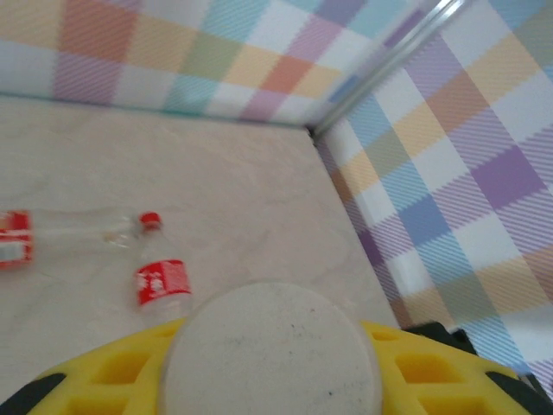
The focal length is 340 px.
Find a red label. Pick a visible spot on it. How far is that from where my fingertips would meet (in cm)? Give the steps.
Where the fingertips would meet: at (274, 337), depth ≈ 9.3 cm
Red label: at (162, 278), depth ≈ 41.1 cm
Forward = object depth − fingertip depth = 41.1 − 9.3 = 31.8 cm
Right of the fingertips ≈ -13.4 cm
Down from the fingertips ≈ 5.0 cm
Total distance = √(forward² + right² + down²) = √(31.8² + (-13.4)² + 5.0²) = 34.9 cm
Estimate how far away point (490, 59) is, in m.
0.613
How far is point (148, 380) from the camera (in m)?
0.061
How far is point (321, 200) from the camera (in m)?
0.761
